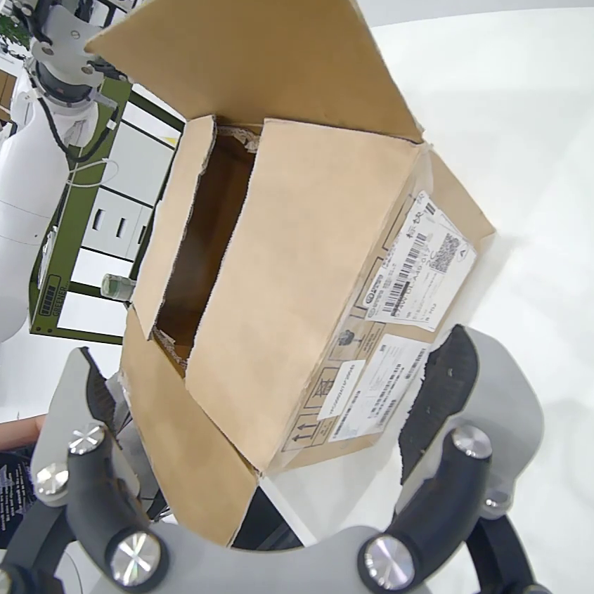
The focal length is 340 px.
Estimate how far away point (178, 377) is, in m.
0.328
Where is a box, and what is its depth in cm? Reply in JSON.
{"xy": [313, 249], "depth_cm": 21.9}
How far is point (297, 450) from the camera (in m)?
0.246
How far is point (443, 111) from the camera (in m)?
0.332
